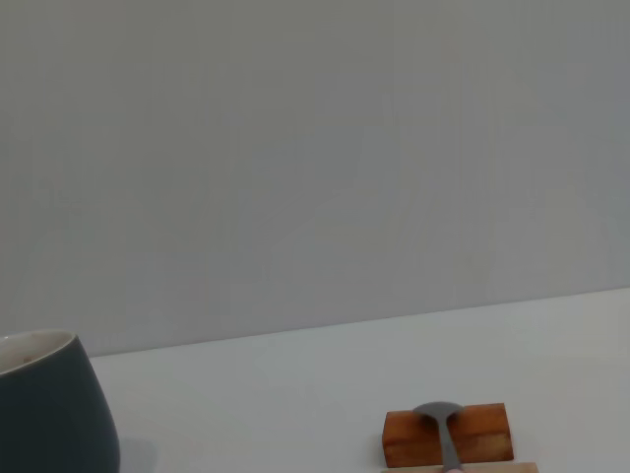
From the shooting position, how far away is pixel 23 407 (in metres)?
0.264

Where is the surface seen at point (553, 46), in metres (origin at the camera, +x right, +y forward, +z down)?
(0.183, 0.476, -0.151)

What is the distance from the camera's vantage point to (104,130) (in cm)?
52.4

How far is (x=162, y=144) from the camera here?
0.522m

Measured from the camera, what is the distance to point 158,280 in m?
0.555

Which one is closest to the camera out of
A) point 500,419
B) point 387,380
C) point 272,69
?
point 500,419

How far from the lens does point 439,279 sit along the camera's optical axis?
1.733 feet

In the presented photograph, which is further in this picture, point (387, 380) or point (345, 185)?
point (345, 185)

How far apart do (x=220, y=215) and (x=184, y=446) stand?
0.226 m

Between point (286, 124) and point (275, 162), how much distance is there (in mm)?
34

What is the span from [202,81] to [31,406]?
1.040 ft

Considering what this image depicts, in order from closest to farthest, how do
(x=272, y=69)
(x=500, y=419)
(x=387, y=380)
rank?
(x=500, y=419)
(x=387, y=380)
(x=272, y=69)

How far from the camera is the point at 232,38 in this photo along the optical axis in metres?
0.494

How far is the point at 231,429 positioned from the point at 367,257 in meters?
0.211

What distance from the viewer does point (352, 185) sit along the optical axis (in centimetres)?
51.6

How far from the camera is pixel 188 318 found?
561 mm

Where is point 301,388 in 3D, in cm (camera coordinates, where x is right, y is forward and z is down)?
(-1.4, 41.6, 10.5)

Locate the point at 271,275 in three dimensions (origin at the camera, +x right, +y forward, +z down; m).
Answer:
(-0.046, 0.543, 0.034)

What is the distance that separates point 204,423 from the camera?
38.8 centimetres

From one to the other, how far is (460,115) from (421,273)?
139mm

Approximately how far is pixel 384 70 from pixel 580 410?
0.973 ft

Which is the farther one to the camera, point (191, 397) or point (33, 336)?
point (191, 397)

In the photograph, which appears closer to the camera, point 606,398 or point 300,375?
point 606,398
